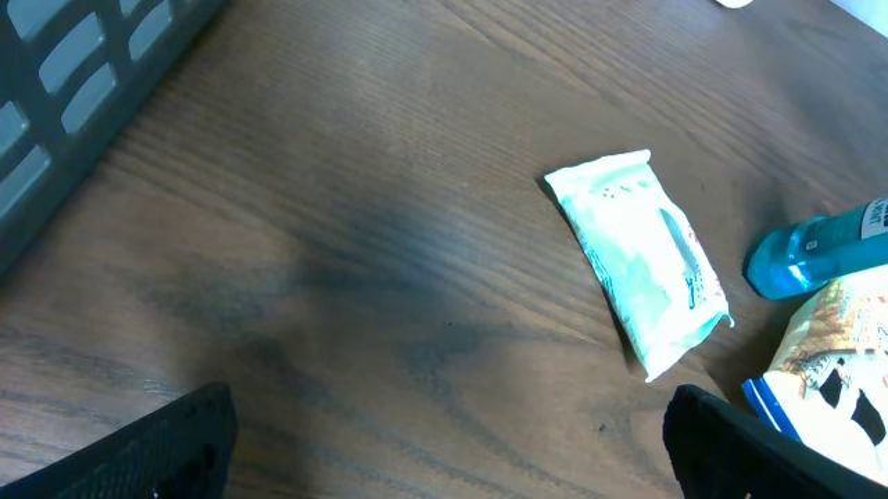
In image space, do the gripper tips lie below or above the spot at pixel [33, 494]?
above

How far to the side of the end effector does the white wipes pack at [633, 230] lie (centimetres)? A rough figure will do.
10 cm right

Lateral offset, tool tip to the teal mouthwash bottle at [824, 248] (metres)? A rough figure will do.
0.24 m right

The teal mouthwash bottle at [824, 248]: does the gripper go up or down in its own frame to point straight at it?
down

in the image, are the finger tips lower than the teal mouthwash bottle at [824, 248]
yep

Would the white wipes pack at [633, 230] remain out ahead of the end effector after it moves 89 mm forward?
yep

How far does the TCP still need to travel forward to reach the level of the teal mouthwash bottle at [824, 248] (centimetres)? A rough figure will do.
18 cm

